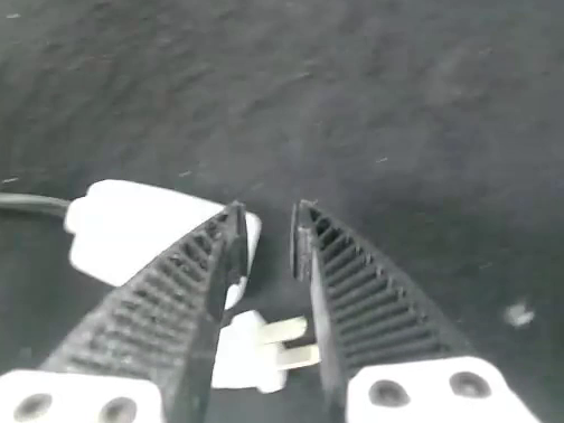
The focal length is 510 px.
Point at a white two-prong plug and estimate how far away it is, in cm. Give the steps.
Position in the image: (253, 357)
Opposite edges: (263, 393), (270, 324)
Span in the image = √((270 − 263)² + (393 − 324)²) = 69 px
Physical span ≈ 2.1 cm
Distance = focal length × physical span / span in the image = 510 × 2.1 / 69 = 15.5 cm
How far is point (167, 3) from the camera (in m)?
0.171
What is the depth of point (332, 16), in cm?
16.6
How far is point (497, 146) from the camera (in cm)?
15.7
